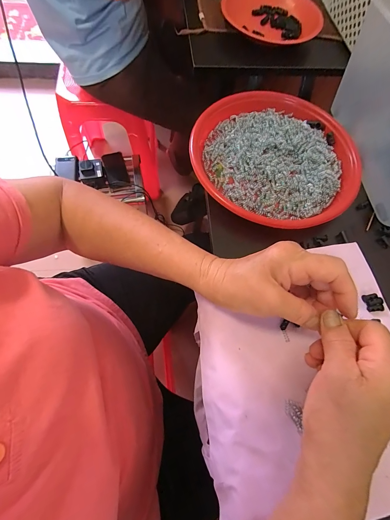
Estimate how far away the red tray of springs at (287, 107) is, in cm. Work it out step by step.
Edges: (190, 159), (361, 160)
True span ~ 24.7 cm
Span in the image = sqrt((361 - 190)**2 + (160 - 159)**2) = 171 px
Focal length ~ 250 px
Depth = focal length * true span / span in the image = 250 * 24.7 / 171 = 36.1 cm
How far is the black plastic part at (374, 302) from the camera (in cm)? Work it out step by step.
Edges: (362, 300), (383, 300)
True span ~ 2.5 cm
Span in the image = 383 - 362 = 21 px
Depth = focal length * true span / span in the image = 250 * 2.5 / 21 = 29.8 cm
